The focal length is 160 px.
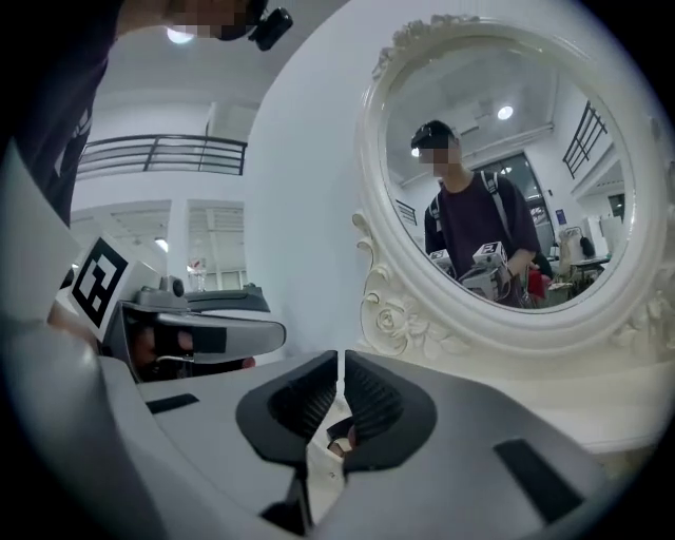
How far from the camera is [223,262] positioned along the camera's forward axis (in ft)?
10.514

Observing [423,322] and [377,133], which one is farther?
[377,133]

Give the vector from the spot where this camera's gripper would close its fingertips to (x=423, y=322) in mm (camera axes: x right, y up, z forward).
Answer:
(150, -34, 147)

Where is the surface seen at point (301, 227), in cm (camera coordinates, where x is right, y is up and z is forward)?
(-16.3, 18.4, 62.3)

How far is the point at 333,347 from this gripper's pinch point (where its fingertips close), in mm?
457

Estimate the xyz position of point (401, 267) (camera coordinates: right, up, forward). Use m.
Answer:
(0.103, 0.009, 0.264)

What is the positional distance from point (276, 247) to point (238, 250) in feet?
9.587

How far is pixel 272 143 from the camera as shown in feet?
2.984

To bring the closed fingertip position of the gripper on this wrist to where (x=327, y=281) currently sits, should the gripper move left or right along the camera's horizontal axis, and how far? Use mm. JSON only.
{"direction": "left", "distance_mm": 38}

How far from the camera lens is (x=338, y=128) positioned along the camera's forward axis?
39.6cm

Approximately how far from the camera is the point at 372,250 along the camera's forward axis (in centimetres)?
31.9

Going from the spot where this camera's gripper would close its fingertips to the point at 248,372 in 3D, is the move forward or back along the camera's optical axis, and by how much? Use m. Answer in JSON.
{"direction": "back", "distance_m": 0.042}

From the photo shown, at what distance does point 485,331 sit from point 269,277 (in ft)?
3.582

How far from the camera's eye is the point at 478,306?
0.180 meters

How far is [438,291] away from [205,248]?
3815mm

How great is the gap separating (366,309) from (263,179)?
1.289m

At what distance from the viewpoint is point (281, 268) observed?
2.725 feet

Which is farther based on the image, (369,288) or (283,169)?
(283,169)

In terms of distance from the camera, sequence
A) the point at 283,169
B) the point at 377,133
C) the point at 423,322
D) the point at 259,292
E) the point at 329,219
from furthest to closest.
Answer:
the point at 283,169 → the point at 259,292 → the point at 329,219 → the point at 377,133 → the point at 423,322

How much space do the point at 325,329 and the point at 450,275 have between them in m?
0.441

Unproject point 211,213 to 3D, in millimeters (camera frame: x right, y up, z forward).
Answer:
(-2123, 966, 2093)

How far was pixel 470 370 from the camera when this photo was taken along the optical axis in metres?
0.190

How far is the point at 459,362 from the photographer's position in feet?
0.676

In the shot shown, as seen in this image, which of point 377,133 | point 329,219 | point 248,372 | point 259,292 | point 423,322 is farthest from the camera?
point 259,292

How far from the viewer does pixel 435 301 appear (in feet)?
0.729

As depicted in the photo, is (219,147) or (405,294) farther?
(219,147)

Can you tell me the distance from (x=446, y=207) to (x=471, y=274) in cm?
12.7
